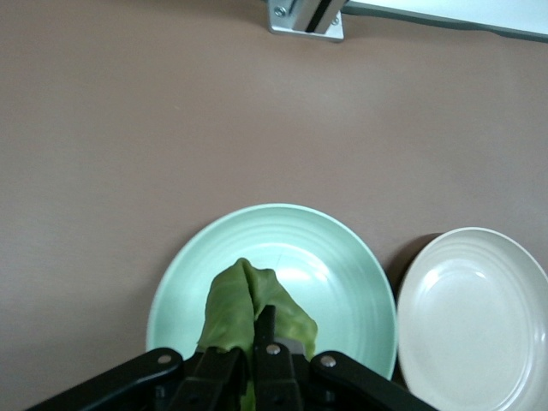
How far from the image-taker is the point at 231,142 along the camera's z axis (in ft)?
0.990

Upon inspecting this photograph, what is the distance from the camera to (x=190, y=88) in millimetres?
301

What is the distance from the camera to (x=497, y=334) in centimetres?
33.7

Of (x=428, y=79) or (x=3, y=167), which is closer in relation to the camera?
(x=3, y=167)

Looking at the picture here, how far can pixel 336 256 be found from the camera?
0.293m

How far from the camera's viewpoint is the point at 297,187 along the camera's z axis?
1.021ft

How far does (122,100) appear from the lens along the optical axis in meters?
0.282

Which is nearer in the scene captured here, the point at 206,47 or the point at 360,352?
the point at 360,352

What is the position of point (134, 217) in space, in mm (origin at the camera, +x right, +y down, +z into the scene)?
(-115, 7, 266)

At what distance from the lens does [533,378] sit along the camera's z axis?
33.4 centimetres

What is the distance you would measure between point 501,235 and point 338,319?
19.1 centimetres

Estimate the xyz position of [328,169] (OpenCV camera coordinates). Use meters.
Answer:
(0.050, -0.038, 0.324)

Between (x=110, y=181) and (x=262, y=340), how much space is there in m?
0.204

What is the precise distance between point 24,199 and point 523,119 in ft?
1.778

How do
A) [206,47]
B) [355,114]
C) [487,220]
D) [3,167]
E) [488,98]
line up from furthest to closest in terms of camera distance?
1. [488,98]
2. [487,220]
3. [355,114]
4. [206,47]
5. [3,167]

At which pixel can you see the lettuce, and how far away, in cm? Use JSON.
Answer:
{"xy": [247, 300], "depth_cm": 13.9}

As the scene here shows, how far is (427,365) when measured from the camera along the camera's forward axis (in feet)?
1.002

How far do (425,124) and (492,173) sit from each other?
0.101 m
